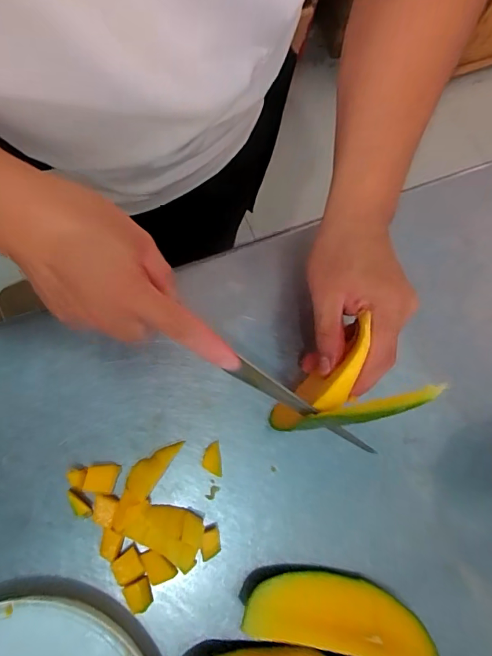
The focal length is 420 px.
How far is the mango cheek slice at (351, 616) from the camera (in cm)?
29.6
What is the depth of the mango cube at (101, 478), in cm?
32.7
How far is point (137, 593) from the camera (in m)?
0.301
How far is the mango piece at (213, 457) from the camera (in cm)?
33.5
